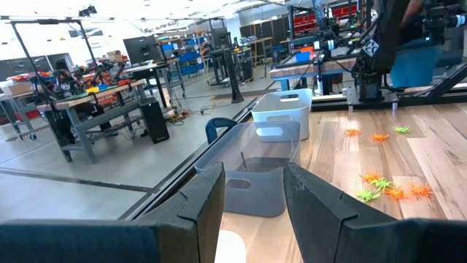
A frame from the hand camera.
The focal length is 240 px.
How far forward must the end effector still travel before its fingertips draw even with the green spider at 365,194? about 20.2 centimeters
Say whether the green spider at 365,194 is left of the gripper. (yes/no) no
